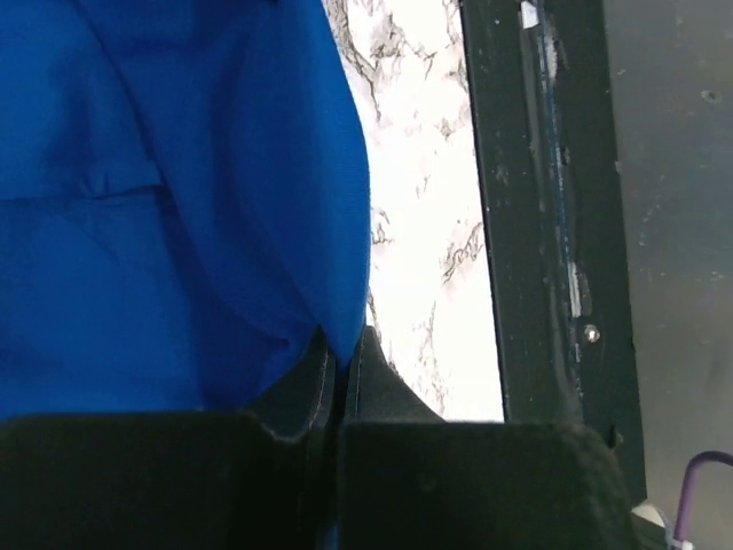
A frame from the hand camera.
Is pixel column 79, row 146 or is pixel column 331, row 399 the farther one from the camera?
Pixel column 79, row 146 sits farther back.

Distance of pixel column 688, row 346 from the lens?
Approximately 35.7 centimetres.

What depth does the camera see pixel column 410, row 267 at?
Depth: 23.3 centimetres.

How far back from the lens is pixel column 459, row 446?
Depth: 3.2 centimetres.

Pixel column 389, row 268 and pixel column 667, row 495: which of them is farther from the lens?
Pixel column 667, row 495, by depth.

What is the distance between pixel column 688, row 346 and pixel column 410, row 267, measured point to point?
Roughly 27.3 centimetres in a straight line.

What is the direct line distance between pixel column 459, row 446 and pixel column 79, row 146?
approx 17.6 centimetres

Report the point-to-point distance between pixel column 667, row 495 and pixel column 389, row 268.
approx 29.9 centimetres

